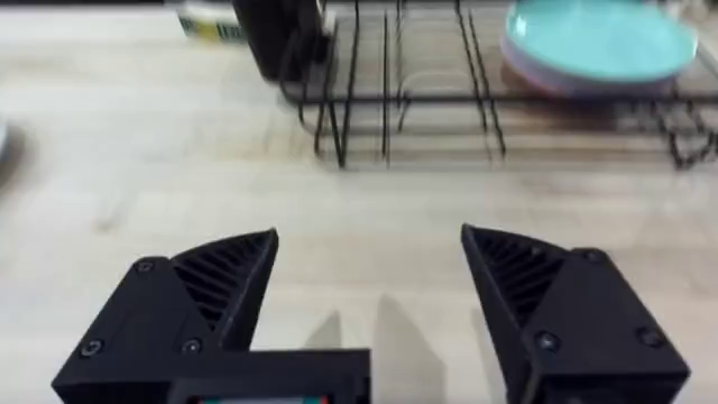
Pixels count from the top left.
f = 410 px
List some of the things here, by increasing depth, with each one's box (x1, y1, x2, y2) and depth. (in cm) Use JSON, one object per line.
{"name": "turquoise plate", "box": [506, 0, 698, 82], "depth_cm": 43.1}
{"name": "black wire dish rack", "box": [279, 0, 718, 169], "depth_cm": 48.5}

